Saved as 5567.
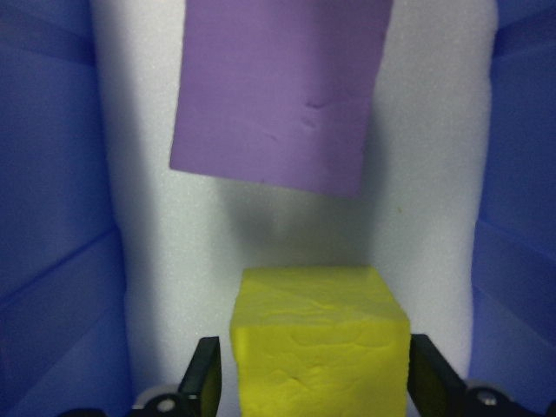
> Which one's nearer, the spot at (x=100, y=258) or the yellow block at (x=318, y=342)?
the yellow block at (x=318, y=342)
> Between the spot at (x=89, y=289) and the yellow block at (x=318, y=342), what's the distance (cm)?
9.5 centimetres
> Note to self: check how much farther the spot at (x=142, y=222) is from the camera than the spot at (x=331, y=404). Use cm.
4.7 centimetres
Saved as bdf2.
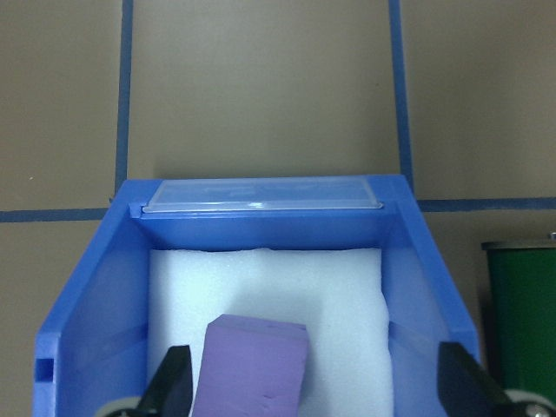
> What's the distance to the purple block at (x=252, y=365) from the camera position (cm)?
22.4 centimetres
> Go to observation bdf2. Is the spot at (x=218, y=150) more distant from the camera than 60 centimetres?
no
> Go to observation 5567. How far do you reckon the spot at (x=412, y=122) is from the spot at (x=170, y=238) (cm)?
12.3 centimetres
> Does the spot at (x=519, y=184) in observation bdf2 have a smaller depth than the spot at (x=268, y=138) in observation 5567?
no
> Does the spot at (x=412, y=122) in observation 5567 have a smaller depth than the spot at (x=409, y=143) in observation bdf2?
yes
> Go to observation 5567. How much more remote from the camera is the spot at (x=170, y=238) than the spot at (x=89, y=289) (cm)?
2.7 centimetres
